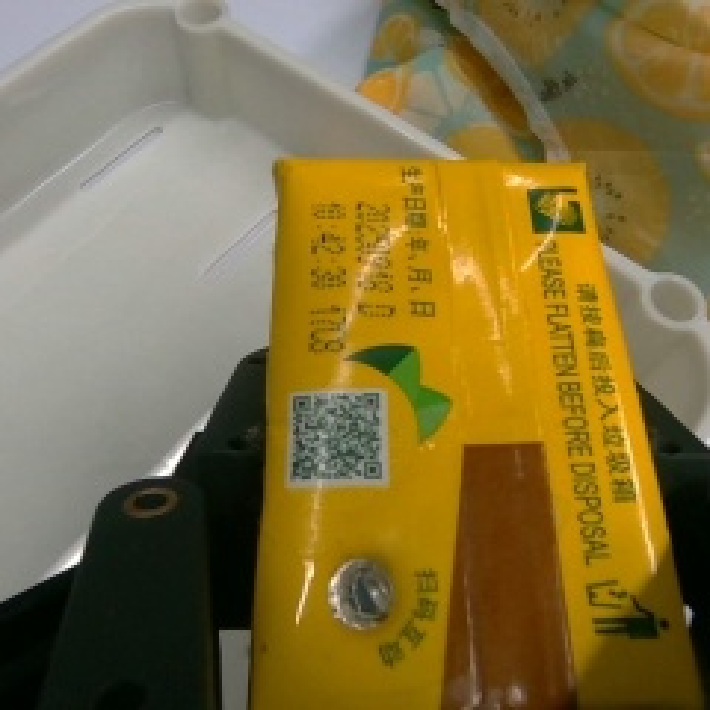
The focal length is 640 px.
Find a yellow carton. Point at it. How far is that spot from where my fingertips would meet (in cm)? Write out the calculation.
Where the fingertips would meet: at (421, 397), depth ≈ 11.4 cm
Yellow carton: at (468, 587), depth ≈ 6.5 cm
Forward = object depth − fingertip depth = 6.5 − 11.4 = -4.9 cm
Right of the fingertips ≈ 0.1 cm
Down from the fingertips ≈ 1.6 cm
Distance = √(forward² + right² + down²) = √((-4.9)² + 0.1² + 1.6²) = 5.2 cm
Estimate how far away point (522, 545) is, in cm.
6.7
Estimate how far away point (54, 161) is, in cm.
20.6
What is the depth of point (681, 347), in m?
0.16
